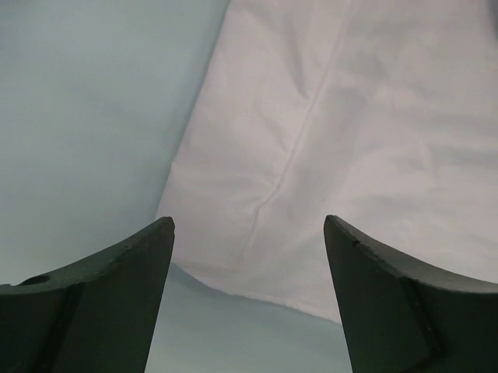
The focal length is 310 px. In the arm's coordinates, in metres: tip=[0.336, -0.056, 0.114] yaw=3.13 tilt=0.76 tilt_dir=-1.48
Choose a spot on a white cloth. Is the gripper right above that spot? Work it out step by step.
White cloth: at (350, 109)
Going straight down, the gripper lands at: (259, 199)
Error right in the image ~ 0.067 m
Error up in the image ~ 0.067 m
Image right, in the arm's axes = (cos(yaw), sin(yaw)) = (cos(3.13), sin(3.13)) = (-1.000, 0.012)
Image up, in the arm's axes = (-sin(yaw), cos(yaw)) = (-0.012, -1.000)
Move = error right * image right + error up * image up = 0.067 * (-1.000, 0.012) + 0.067 * (-0.012, -1.000) = (-0.068, -0.066) m
New position = tip + move = (0.336, -0.056) + (-0.068, -0.066) = (0.268, -0.122) m
Distance to move = sqrt((-0.068)**2 + (-0.066)**2) = 0.095 m
Lined up (within 0.02 m)? 0.095 >= 0.02, so no
